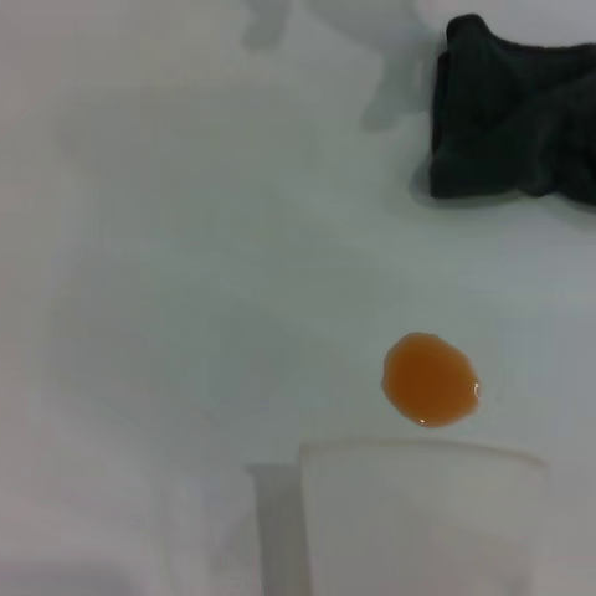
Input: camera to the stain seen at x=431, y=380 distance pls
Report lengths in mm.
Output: The camera is 285 mm from the stain seen at x=431, y=380.
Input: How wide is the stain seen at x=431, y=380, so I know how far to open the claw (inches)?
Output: Around 1.5 in, I'd say.
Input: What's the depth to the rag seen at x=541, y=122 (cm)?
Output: It's about 32.8 cm away.
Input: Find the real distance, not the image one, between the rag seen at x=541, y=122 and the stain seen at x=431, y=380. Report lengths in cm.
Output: Just about 12.8 cm.
